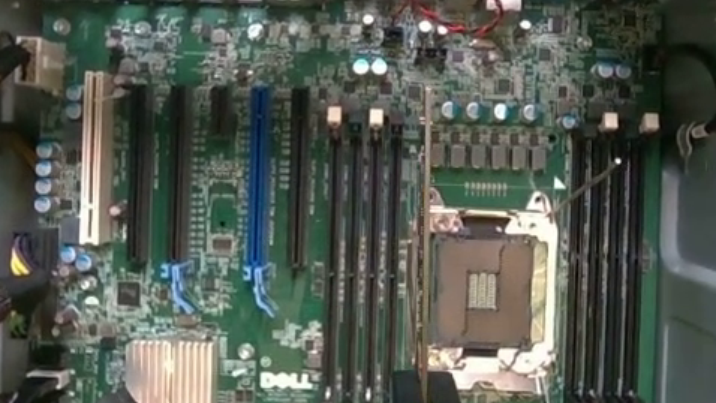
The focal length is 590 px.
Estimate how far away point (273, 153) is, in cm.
30.8
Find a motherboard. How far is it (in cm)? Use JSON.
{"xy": [241, 188], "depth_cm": 30.8}
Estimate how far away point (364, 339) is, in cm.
30.6
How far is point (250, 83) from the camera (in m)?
0.31
